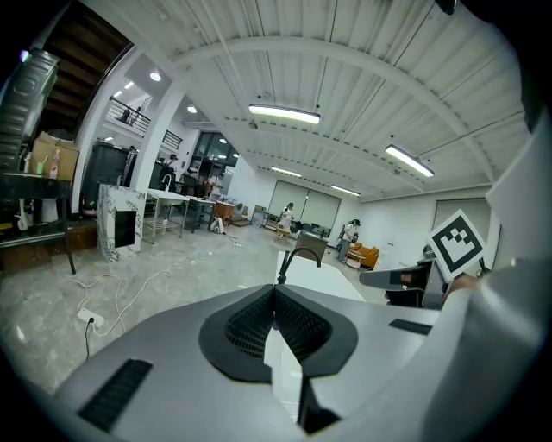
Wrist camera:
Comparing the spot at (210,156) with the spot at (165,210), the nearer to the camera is the spot at (165,210).
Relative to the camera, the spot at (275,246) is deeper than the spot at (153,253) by 2.37 meters.
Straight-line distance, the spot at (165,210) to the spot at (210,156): 3.66 meters.
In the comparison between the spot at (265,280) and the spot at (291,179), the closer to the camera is the spot at (265,280).
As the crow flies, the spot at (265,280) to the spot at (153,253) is 1.63 meters.
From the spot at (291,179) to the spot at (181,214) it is 4.12 meters.
